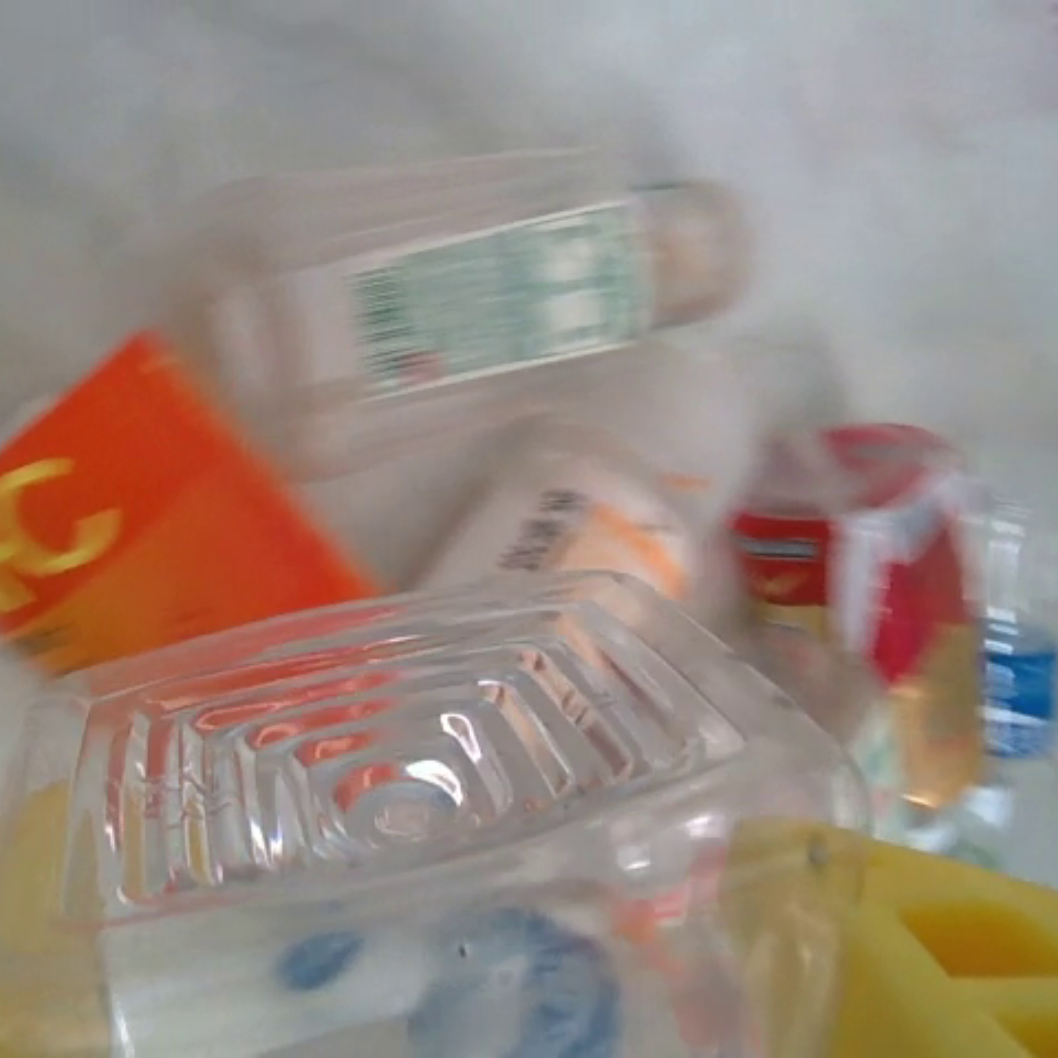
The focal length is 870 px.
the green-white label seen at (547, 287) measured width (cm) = 2.7
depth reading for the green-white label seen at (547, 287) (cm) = 18.1
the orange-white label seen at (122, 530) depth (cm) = 13.5
